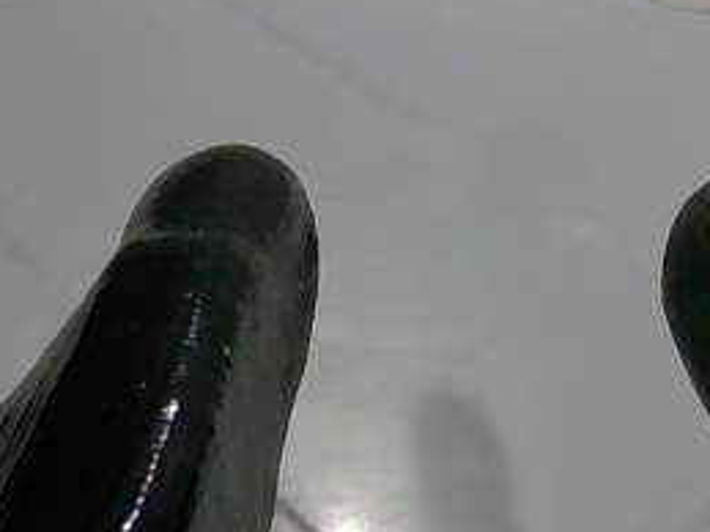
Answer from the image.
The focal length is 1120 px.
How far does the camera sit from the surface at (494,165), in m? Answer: It's 0.285m away.
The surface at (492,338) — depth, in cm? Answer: It's about 23.2cm away.
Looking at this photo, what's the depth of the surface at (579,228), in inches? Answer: 10.6in or so.
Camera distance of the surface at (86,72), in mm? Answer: Depth: 282mm.
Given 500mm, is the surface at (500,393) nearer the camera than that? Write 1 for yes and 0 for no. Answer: 1
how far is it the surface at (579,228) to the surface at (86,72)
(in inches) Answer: Around 5.1in.
